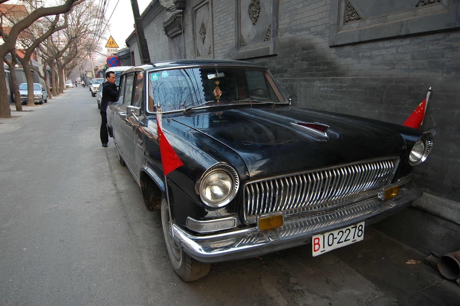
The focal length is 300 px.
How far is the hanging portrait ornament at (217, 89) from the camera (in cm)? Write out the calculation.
Edges: (216, 79), (218, 103)
Physical size ≈ 26.9 cm
Apparent size = √((218 - 216)² + (103 - 79)²) = 24 px
Depth = focal length · physical size / apparent size = 300 · 26.9 / 24 = 336.2 cm
